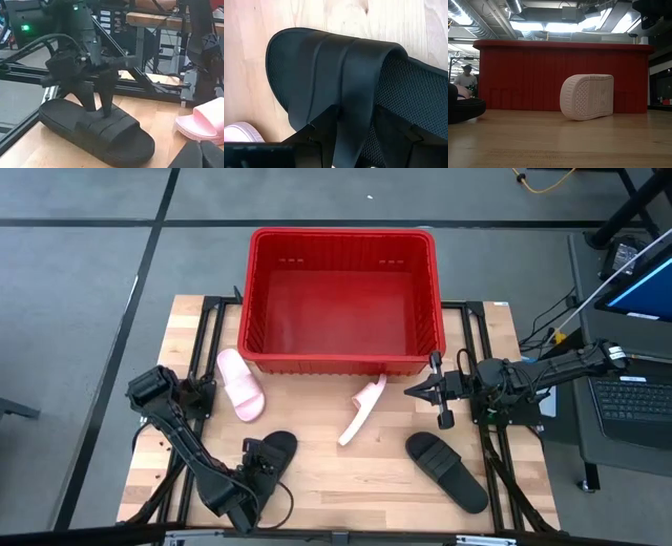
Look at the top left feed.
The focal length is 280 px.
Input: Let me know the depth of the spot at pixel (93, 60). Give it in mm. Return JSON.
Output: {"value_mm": 496}
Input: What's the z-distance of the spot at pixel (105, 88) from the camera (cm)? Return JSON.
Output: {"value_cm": 51.4}
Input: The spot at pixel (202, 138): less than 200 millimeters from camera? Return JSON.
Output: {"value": false}
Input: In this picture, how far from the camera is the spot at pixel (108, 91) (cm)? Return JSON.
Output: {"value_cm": 51.8}
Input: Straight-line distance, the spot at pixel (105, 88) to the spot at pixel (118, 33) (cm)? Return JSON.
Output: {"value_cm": 191.7}
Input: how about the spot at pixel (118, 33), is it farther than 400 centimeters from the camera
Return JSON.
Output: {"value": false}
